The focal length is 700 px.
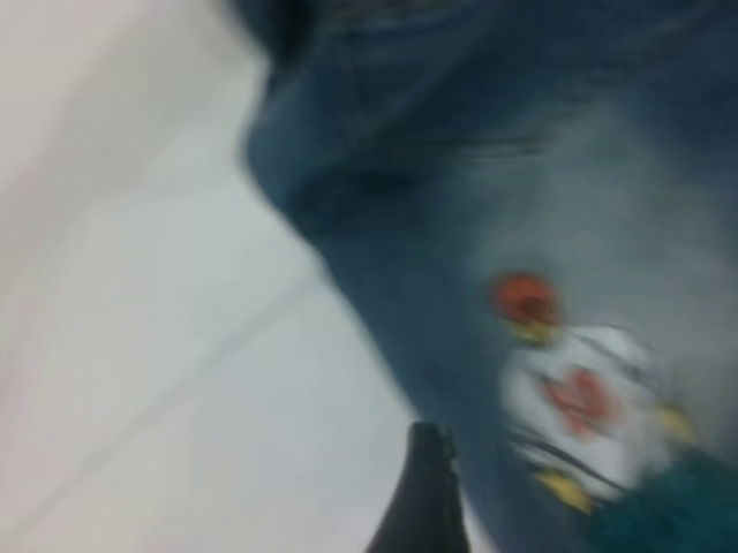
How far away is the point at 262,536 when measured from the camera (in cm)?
30.0

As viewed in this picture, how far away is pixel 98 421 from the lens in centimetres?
33.6

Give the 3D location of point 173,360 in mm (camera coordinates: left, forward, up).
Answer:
(88, 329, -36)

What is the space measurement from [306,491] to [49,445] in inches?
5.33

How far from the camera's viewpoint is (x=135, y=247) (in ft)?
1.138

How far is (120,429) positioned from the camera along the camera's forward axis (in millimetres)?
331

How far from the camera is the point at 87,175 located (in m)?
0.365

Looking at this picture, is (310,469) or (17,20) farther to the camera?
(17,20)

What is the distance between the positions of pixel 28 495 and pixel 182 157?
18.0 centimetres

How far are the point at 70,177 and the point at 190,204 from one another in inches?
2.97

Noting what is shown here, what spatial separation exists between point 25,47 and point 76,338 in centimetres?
17.2

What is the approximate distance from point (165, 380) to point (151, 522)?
6.3cm

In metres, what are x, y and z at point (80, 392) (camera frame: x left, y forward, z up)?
(0.137, 0.342, -0.053)

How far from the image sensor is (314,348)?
0.310 meters

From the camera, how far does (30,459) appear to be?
344 mm

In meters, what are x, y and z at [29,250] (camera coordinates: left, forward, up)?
(0.173, 0.368, 0.017)

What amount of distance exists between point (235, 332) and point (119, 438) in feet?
0.247

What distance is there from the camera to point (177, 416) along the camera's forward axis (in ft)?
1.059

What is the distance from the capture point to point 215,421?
31.7 centimetres
